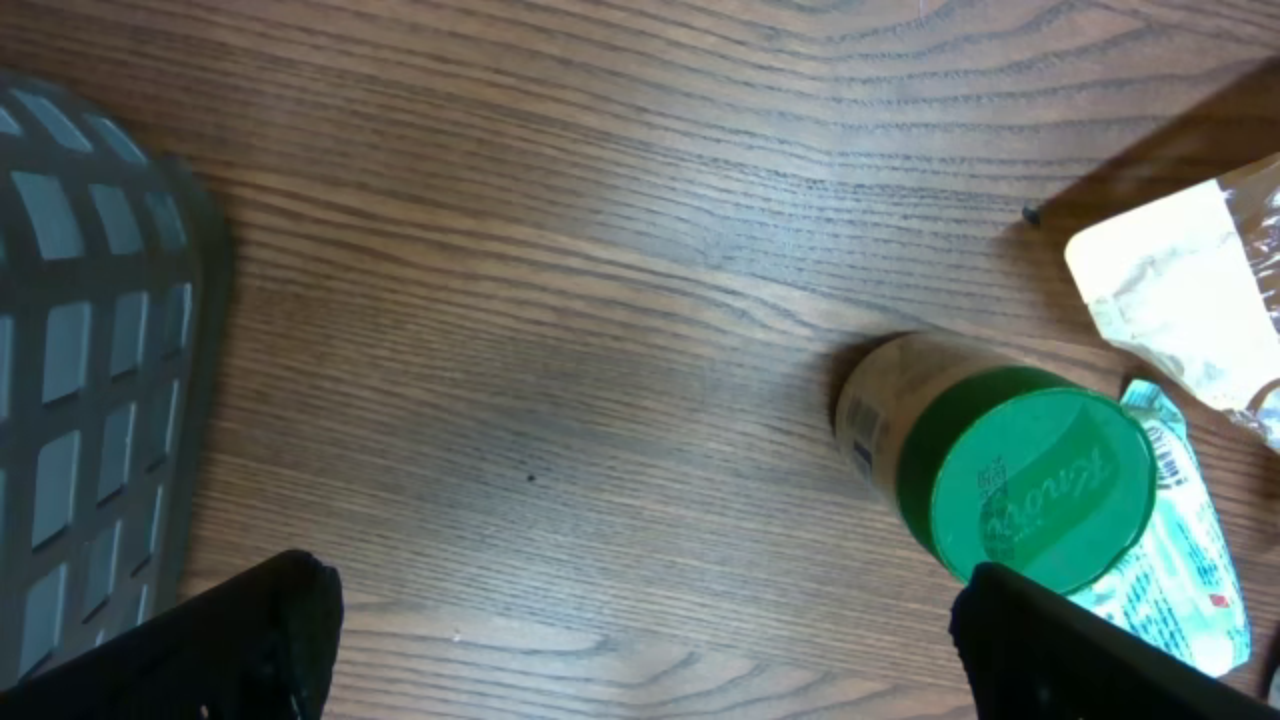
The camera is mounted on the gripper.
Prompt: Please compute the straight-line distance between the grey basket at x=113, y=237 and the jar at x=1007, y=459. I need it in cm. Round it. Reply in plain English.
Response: The distance separating the grey basket at x=113, y=237 and the jar at x=1007, y=459 is roughly 24 cm.

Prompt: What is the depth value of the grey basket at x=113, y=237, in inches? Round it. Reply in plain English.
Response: The grey basket at x=113, y=237 has a depth from the camera of 6 in.

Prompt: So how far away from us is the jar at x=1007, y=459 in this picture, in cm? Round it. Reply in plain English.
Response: The camera sees the jar at x=1007, y=459 at a depth of 18 cm.

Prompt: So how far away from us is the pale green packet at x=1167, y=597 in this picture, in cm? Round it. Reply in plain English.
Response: The z-distance from the camera to the pale green packet at x=1167, y=597 is 25 cm.

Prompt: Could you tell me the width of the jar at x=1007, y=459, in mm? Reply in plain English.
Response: Side to side, the width of the jar at x=1007, y=459 is about 61 mm.

